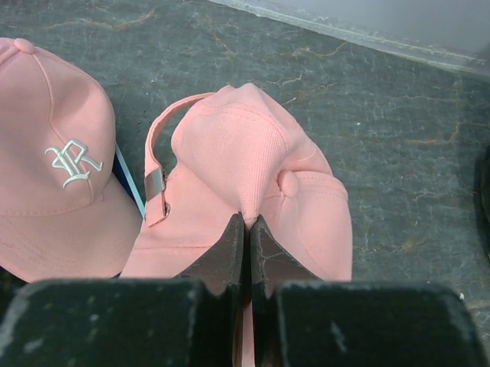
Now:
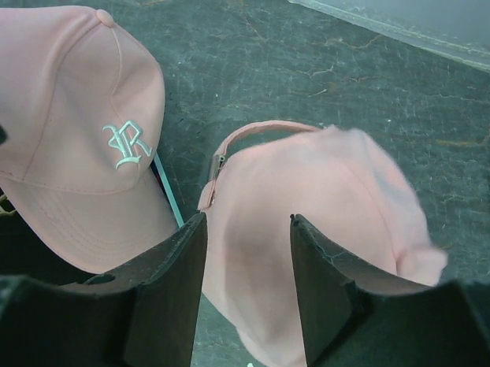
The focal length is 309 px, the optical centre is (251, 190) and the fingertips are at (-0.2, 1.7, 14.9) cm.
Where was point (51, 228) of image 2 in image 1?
[8, 253]
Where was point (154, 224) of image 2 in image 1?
[120, 235]
